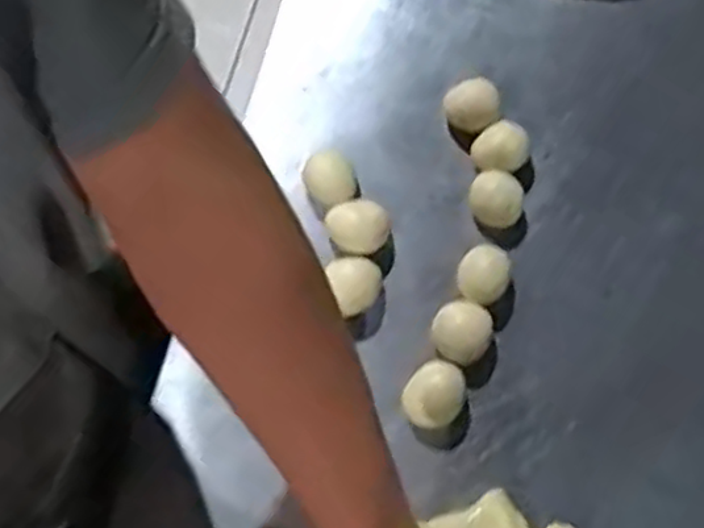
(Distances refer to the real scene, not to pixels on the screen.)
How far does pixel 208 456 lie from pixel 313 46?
30.7 cm

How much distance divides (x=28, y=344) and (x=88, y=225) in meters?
0.074

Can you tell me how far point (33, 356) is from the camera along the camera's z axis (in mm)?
407

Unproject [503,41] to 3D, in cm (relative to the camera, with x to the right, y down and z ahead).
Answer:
(11.3, -16.5, 61.3)

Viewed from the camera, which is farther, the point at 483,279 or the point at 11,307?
the point at 483,279

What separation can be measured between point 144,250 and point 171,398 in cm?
23.8

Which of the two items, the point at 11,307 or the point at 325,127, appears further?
the point at 325,127

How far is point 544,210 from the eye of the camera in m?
0.593

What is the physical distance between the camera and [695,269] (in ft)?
1.854

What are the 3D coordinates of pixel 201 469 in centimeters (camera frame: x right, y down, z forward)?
(-9.6, 13.2, 53.6)

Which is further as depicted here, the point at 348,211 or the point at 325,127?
the point at 325,127

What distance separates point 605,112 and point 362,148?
0.179 meters

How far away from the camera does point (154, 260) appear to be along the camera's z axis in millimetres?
332

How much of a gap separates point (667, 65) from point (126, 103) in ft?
1.455

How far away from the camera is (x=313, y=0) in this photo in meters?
0.637

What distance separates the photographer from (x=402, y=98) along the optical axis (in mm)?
614

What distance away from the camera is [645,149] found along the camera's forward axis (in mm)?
588

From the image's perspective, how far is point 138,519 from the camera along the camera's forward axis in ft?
1.941

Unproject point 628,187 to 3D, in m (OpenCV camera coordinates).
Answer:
(0.199, -0.055, 0.586)

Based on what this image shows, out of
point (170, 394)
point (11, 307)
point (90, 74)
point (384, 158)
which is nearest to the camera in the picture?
point (90, 74)

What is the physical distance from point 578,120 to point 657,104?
0.188 ft

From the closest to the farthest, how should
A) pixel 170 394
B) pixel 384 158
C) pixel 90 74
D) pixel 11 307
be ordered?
pixel 90 74, pixel 11 307, pixel 170 394, pixel 384 158

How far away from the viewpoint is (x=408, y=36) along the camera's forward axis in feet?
2.051
